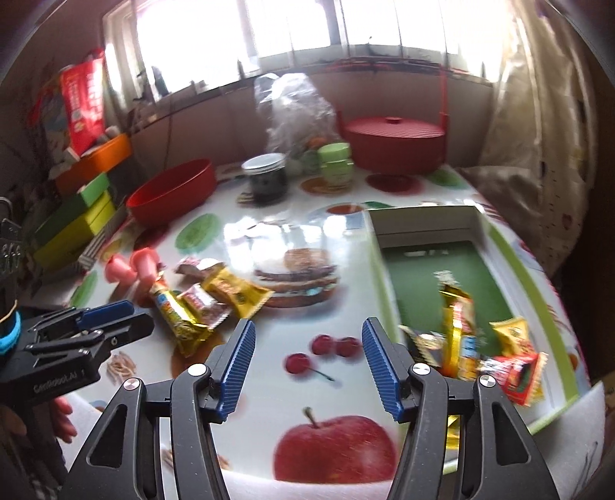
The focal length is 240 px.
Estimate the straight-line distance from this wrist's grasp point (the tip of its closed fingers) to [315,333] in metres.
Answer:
0.07

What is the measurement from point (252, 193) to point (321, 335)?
0.953ft

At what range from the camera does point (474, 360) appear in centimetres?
12.4

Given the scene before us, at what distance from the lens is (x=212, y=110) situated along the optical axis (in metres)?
0.50

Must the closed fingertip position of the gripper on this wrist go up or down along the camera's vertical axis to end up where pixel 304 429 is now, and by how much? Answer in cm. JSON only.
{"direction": "down", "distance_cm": 8.2}

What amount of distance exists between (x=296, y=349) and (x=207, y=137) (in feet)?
2.03

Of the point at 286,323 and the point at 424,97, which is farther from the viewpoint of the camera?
the point at 424,97

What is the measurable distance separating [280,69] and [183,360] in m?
0.64

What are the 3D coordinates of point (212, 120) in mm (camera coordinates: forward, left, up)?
(521, 256, 384)

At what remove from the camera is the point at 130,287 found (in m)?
0.28

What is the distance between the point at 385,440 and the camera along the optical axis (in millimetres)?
120

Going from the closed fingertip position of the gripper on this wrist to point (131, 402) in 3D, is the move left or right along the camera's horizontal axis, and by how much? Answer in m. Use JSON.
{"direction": "left", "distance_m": 0.059}

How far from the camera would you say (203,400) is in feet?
0.21

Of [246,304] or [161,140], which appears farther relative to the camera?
[161,140]

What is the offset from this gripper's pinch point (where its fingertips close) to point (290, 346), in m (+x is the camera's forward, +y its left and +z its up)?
(0.058, 0.015, -0.034)

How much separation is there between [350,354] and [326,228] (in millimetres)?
169

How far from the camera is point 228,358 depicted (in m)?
0.08

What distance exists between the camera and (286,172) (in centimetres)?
41.0

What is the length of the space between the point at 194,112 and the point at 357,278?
0.62 m

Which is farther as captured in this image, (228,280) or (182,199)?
(182,199)

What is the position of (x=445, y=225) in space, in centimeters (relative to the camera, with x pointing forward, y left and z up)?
(24.9, -16.8, 4.3)

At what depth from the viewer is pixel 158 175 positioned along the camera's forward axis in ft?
1.60

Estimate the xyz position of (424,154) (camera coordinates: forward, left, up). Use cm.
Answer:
(35.8, -21.4, 19.5)

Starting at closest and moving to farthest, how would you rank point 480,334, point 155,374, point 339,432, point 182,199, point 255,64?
point 339,432 → point 480,334 → point 155,374 → point 182,199 → point 255,64

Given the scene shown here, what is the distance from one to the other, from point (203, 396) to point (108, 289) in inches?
14.00

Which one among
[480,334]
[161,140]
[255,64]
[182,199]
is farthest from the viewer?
[161,140]

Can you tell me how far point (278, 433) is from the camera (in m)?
0.14
